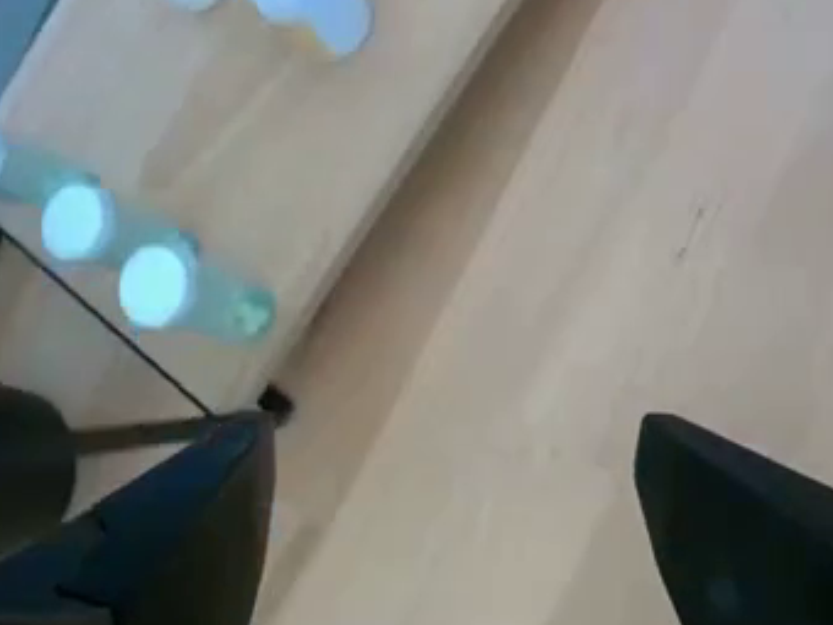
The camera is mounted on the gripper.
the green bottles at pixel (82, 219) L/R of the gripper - left
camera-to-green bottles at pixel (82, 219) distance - 27 centimeters
